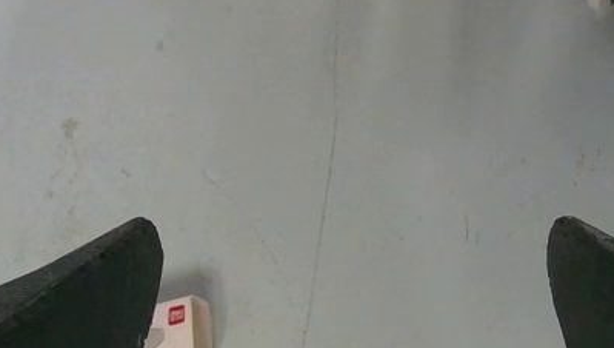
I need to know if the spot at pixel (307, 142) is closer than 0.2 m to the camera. No
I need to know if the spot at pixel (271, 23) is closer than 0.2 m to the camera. No
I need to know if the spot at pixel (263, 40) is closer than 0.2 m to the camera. No
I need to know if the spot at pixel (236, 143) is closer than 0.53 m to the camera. Yes
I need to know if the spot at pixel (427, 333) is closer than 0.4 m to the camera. Yes
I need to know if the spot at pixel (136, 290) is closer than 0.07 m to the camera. No
